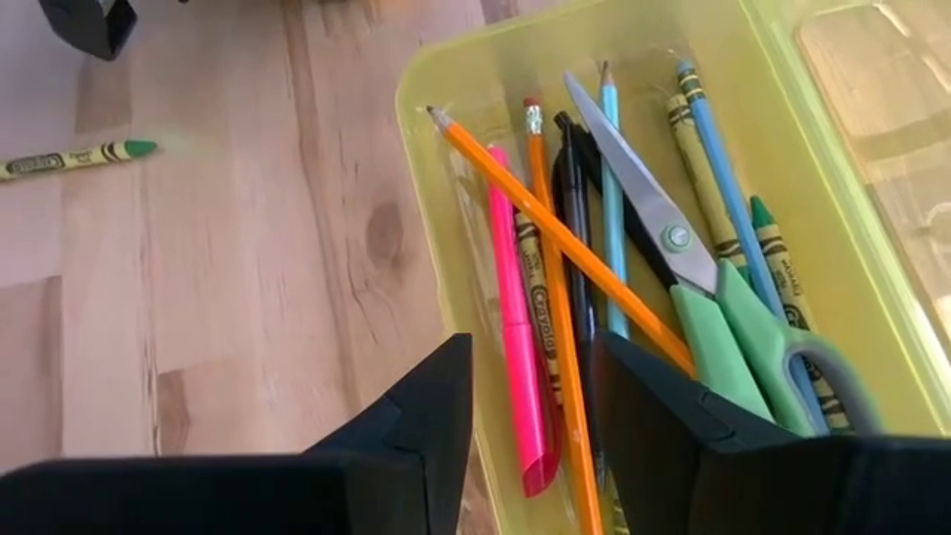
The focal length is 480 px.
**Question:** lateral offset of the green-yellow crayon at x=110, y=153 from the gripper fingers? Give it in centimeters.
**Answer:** Left: 19.2 centimeters

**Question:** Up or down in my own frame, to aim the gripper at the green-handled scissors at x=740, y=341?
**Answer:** Down

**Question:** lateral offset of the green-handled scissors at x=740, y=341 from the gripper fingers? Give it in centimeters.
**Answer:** Right: 8.0 centimeters

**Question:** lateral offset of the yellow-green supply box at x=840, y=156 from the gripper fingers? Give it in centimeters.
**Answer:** Right: 11.8 centimeters

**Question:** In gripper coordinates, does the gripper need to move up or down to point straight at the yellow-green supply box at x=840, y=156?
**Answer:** Up

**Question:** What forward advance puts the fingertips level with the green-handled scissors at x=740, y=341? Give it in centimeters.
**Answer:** 5.5 centimeters

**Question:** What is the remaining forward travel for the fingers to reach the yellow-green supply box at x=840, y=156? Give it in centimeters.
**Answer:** 8.0 centimeters

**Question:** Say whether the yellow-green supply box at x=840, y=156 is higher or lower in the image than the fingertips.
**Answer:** Higher

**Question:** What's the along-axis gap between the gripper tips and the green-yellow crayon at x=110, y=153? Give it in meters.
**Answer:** 0.137 meters

